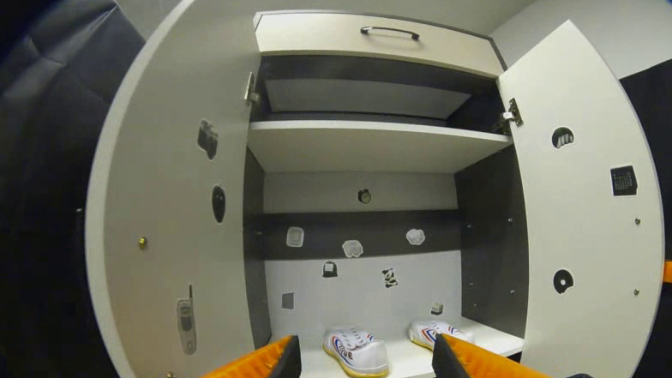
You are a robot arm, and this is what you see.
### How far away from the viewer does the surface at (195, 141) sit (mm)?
Estimated at 206 mm.

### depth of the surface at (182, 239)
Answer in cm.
I'd estimate 17.5 cm.

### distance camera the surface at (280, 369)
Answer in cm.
Roughly 10.0 cm.

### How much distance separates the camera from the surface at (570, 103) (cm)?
The depth is 27.5 cm.

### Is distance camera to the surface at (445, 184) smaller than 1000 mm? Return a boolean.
True

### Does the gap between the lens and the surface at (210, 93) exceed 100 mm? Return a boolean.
True

